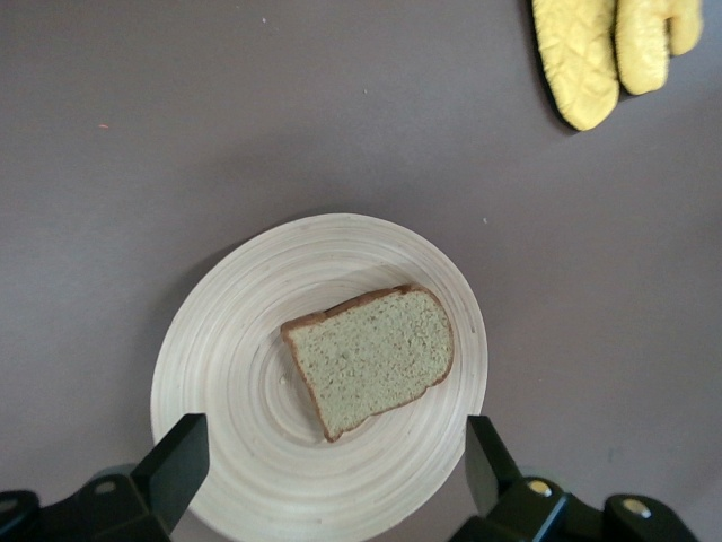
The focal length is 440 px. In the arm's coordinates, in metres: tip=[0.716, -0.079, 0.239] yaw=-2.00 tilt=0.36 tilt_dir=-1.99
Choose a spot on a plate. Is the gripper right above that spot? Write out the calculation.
Plate: pixel (279, 484)
Going straight down, the gripper lands at: (260, 331)
Error right in the image: about 0.010 m
Error up in the image: about -0.143 m
Image right, in the arm's axes = (cos(yaw), sin(yaw)) = (cos(-2.00), sin(-2.00)) = (-0.416, -0.909)
Image up, in the arm's axes = (-sin(yaw), cos(yaw)) = (0.909, -0.416)
Move = error right * image right + error up * image up = 0.010 * (-0.416, -0.909) + (-0.143) * (0.909, -0.416) = (-0.134, 0.050) m
Target = tip + move = (0.716, -0.079) + (-0.134, 0.050) = (0.582, -0.029) m
Distance to move = sqrt((-0.134)^2 + 0.050^2) = 0.143 m
Lined up (within 0.02 m)? 0.143 >= 0.02, so no
